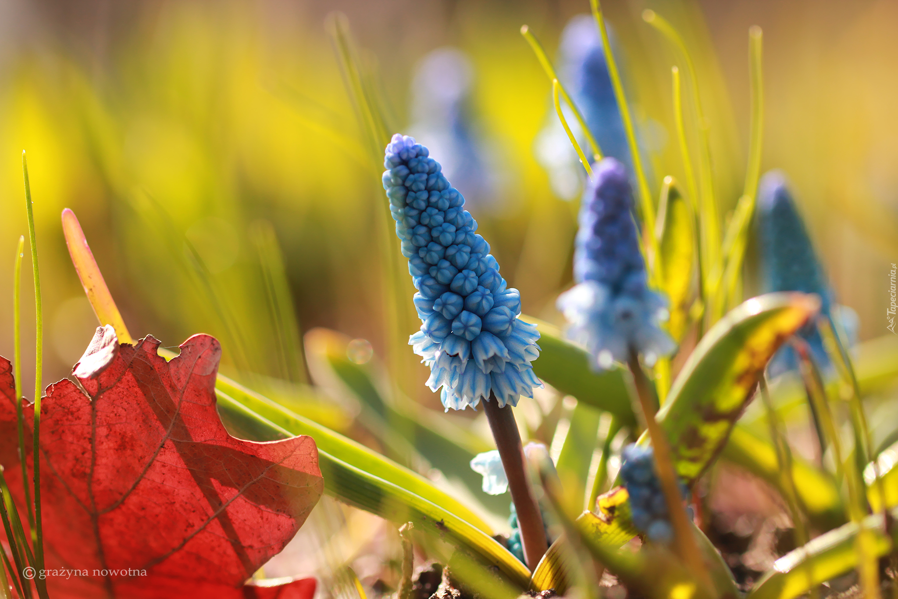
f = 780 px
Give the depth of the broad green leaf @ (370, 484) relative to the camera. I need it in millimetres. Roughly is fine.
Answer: Around 114mm
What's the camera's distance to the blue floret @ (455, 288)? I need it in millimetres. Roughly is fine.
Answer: Around 102mm
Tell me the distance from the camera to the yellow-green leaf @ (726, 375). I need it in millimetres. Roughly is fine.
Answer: Around 108mm
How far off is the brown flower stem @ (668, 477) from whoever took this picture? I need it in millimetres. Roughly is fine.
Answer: Around 93mm
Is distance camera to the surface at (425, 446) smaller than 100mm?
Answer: No
